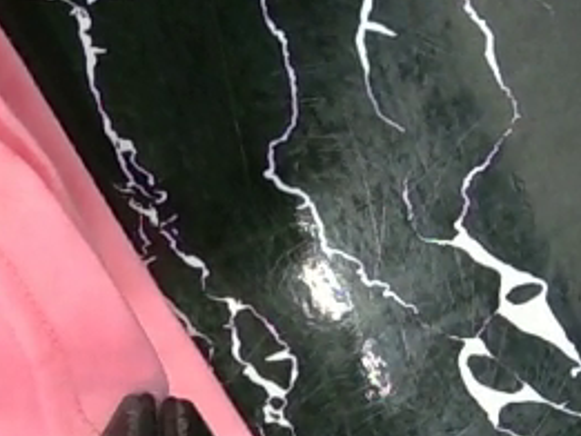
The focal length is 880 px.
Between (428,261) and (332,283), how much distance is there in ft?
0.066

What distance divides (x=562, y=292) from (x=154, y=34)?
10.0 cm

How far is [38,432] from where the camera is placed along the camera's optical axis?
0.172 metres

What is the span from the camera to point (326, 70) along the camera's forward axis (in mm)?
173

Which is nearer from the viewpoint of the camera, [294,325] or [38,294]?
[38,294]

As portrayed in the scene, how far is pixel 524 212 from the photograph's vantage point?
18.6 cm

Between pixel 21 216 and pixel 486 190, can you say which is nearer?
pixel 21 216

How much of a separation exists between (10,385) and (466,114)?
10.5cm

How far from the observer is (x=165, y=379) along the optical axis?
0.175m

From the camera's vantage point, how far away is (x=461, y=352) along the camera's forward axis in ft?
0.640

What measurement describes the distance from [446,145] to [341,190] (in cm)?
2.2

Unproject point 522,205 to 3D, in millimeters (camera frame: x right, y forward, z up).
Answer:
(46, 185, 2)

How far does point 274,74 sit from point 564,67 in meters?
0.055

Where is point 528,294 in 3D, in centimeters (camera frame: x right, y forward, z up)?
(5.0, 19.2, -1.7)

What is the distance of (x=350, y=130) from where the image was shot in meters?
0.177

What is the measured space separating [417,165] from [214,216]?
0.136ft

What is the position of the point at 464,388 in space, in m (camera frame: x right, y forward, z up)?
(0.038, 0.198, -0.038)

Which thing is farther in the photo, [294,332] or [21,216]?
[294,332]

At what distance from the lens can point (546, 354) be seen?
7.76 inches

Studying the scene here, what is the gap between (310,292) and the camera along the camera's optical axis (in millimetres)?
187

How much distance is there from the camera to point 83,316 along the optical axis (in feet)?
0.537
